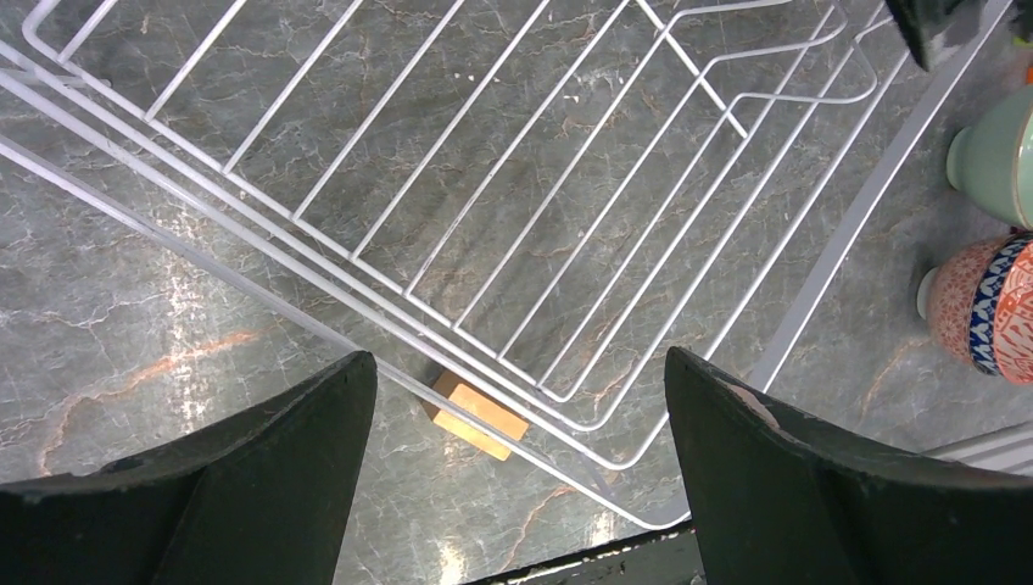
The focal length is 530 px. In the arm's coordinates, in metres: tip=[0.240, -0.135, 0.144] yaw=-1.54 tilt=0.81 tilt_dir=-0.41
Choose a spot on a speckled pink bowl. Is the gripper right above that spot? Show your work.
Speckled pink bowl: at (955, 299)
Spot straight below the gripper: (412, 291)
Gap right in the image ≈ 0.410 m
Gap up in the image ≈ -0.030 m
Image right, in the arm's axes = (cos(yaw), sin(yaw)) = (cos(-1.54), sin(-1.54)) = (0.031, -1.000)
Image up, in the arm's axes = (-sin(yaw), cos(yaw)) = (1.000, 0.031)
Move = gap right * image right + gap up * image up = 0.410 * (0.031, -1.000) + (-0.030) * (1.000, 0.031) = (-0.017, -0.411) m
Goal = tip + move = (0.240, -0.135) + (-0.017, -0.411) = (0.223, -0.546) m
Distance to move = sqrt((-0.017)^2 + (-0.411)^2) = 0.411 m
Lined up (within 0.02 m)? 0.411 >= 0.02, so no
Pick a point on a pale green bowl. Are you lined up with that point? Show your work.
Pale green bowl: at (1000, 151)
Spot straight below the gripper: (412, 291)
Gap right in the image ≈ 0.424 m
Gap up in the image ≈ 0.080 m
Image right, in the arm's axes = (cos(yaw), sin(yaw)) = (cos(-1.54), sin(-1.54)) = (0.031, -1.000)
Image up, in the arm's axes = (-sin(yaw), cos(yaw)) = (1.000, 0.031)
Move = gap right * image right + gap up * image up = 0.424 * (0.031, -1.000) + 0.080 * (1.000, 0.031) = (0.093, -0.422) m
Goal = tip + move = (0.240, -0.135) + (0.093, -0.422) = (0.333, -0.557) m
Distance to move = sqrt(0.093^2 + (-0.422)^2) = 0.432 m
Lined up (within 0.02 m)? 0.432 >= 0.02, so no
